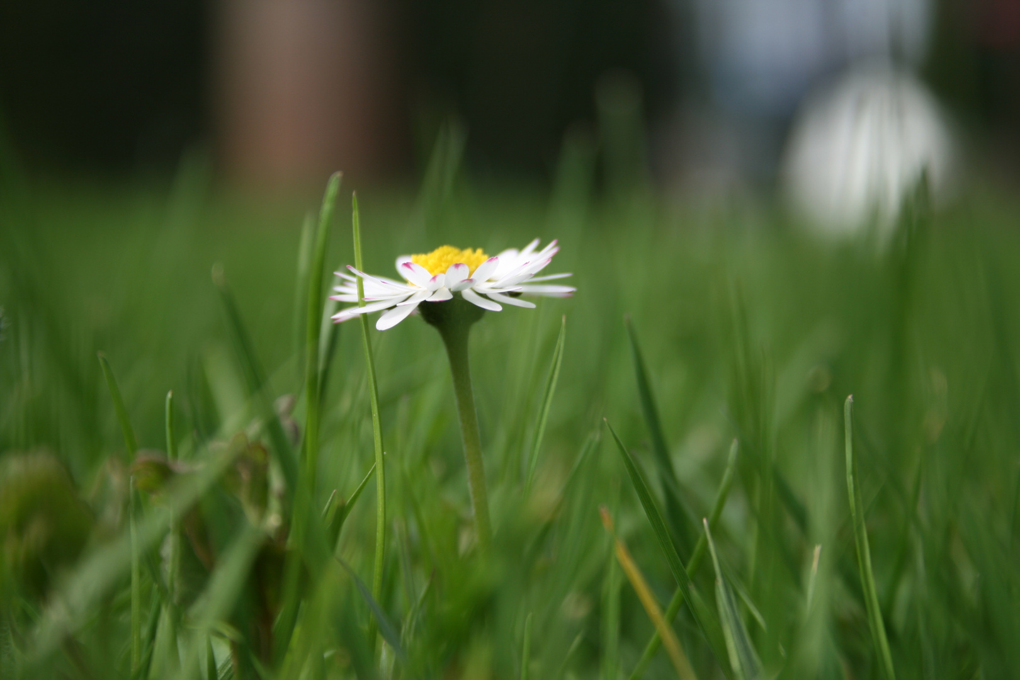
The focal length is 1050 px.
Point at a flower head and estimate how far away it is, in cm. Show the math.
Position in the image: (452, 281)
Edges: (330, 298), (568, 275)
Apparent span = √((568 - 330)² + (298 - 275)²) = 239 px
Physical span ≈ 2.3 cm
Depth = focal length · physical span / apparent span = 1050 · 2.3 / 239 = 10.1 cm
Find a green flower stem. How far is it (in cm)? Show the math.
Position in the image: (461, 371)
Edges: (451, 300), (488, 555)
Apparent span = √((488 - 451)² + (555 - 300)²) = 258 px
Physical span ≈ 2.5 cm
Depth = focal length · physical span / apparent span = 1050 · 2.5 / 258 = 10.2 cm
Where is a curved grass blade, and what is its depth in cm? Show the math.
Position in the image: (375, 429)
Edges: (357, 197), (373, 646)
Apparent span = √((373 - 357)² + (646 - 197)²) = 449 px
Physical span ≈ 4.1 cm
Depth = focal length · physical span / apparent span = 1050 · 4.1 / 449 = 9.6 cm
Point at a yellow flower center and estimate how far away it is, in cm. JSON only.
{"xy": [450, 258], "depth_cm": 10.5}
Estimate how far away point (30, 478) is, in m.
0.103
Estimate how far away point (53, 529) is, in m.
0.105
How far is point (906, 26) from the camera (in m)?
0.150
